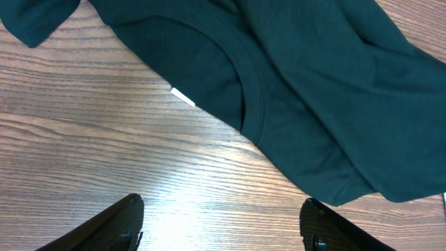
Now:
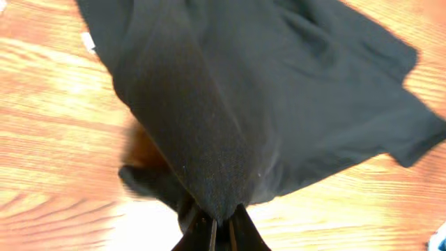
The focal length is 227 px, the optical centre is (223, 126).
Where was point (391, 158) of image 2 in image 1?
[429, 201]
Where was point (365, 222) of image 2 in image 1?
out of view
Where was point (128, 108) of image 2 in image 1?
hidden
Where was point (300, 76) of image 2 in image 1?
[342, 126]
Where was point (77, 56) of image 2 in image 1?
[87, 126]
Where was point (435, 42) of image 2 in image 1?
out of view
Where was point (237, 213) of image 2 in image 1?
on the gripper
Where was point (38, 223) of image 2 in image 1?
out of view
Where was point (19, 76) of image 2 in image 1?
[22, 154]
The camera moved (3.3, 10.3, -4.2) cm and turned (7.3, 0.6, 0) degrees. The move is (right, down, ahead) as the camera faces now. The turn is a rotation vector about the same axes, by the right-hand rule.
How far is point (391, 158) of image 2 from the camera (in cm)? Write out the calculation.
Same point in image 1: (429, 201)
Lens distortion: small
With the camera's turn undone = (429, 201) rotated by (-7.3, -0.6, 0) degrees = (435, 234)
Shift in y = 234 - 158 = 76 px
Pixels from centre = 234 - 126 = 108 px
Depth = (focal length × move down - pixels from centre × move ahead) / shift = (227 × 10.3 - 108 × (-4.2)) / 76 = (2338.1 - (-453.6)) / 76 = 2791.7 / 76 = 36.7 cm
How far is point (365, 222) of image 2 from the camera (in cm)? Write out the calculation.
Same point in image 1: out of view, so can't triangulate
Estimated depth ≈ 36.7 cm
